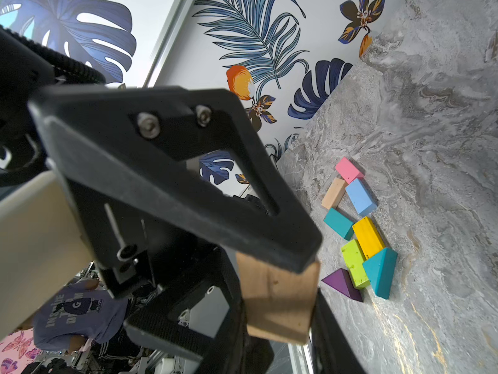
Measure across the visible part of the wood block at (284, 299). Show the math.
True size ~ 2.7 cm
Endpoints: (242, 295), (314, 303)
Apparent size = sqrt((314 - 242)**2 + (303 - 295)**2) = 72 px
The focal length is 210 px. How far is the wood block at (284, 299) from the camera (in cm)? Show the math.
Distance = focal length * true size / apparent size = 210 * 2.7 / 72 = 7.9 cm
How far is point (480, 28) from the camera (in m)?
0.324
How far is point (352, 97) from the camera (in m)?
0.503
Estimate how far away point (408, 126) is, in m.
0.351
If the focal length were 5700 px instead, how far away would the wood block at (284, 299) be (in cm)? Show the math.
Distance = focal length * true size / apparent size = 5700 * 2.7 / 72 = 213.8 cm
